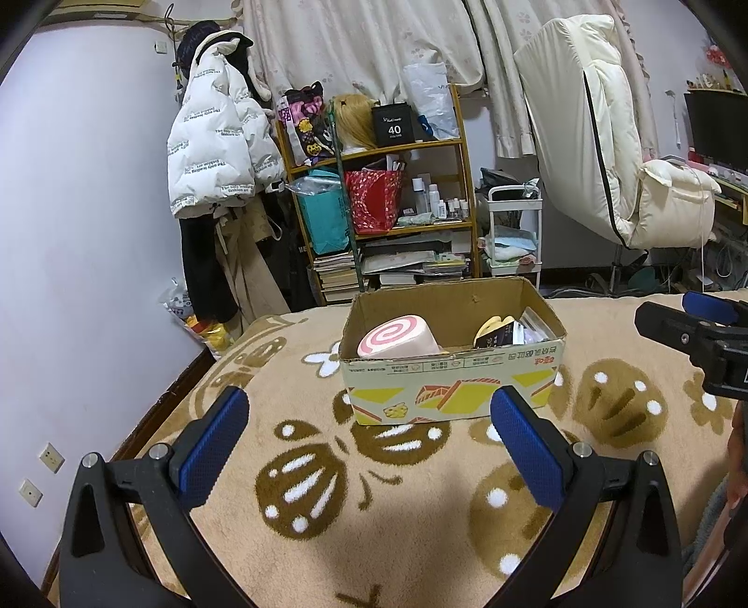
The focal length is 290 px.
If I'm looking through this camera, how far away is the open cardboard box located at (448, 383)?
about 28.0 cm
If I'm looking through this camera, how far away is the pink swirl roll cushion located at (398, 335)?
about 29.0 cm
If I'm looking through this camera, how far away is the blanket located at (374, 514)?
about 23.0 cm
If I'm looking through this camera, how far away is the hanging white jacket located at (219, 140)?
about 71.5 cm
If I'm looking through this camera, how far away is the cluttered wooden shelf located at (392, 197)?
about 104.5 cm
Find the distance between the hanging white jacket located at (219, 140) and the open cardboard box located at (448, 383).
about 93.0 cm
